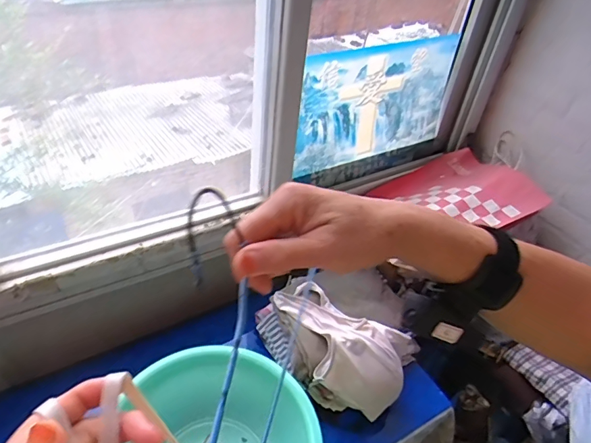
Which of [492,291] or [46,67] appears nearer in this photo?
[492,291]

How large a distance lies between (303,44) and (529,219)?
2.228ft

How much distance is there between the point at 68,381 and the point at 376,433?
59.9 cm

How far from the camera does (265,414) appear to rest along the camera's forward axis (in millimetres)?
790

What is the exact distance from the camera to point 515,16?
0.974 metres

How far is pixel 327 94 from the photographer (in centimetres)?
96.2

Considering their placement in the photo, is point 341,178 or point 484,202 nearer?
point 484,202

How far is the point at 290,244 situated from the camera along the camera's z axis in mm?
293

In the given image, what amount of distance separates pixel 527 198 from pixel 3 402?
1.157 metres

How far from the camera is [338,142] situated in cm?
107.1

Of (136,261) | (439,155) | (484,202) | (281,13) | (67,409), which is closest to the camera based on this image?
(67,409)

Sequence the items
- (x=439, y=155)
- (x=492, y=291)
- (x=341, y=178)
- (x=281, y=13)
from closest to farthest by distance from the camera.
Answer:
(x=492, y=291), (x=281, y=13), (x=341, y=178), (x=439, y=155)

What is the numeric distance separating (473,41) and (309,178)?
50.3 cm

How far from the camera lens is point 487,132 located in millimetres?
1237

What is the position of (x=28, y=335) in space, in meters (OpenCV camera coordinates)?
(-0.514, 0.219, 0.866)

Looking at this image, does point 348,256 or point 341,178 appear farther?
point 341,178

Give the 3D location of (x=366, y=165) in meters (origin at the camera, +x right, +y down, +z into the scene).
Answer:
(0.183, -0.145, 1.159)

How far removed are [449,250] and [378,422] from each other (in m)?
0.643

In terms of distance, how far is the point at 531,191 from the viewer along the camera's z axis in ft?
3.448

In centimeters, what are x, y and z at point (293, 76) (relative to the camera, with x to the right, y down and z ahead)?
(-0.4, -24.8, 76.9)

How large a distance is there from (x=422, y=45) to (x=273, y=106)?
0.474 meters

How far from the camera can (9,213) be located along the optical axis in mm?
1903

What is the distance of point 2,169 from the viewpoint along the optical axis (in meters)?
1.528
